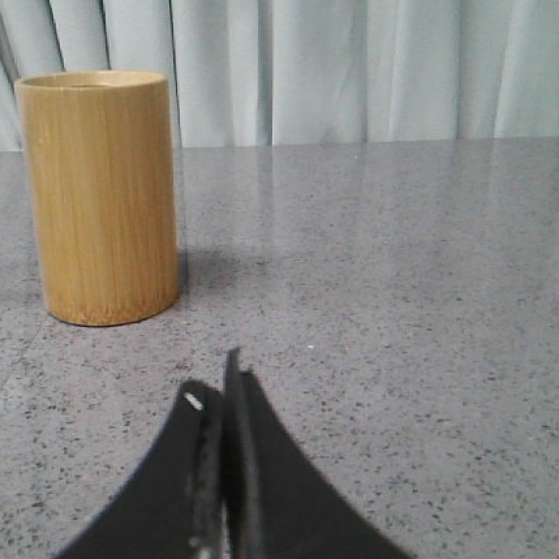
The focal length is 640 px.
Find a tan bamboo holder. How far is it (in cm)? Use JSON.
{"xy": [98, 138], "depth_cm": 32.0}
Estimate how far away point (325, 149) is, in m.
0.74
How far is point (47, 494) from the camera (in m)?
0.24
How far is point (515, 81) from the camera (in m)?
0.71
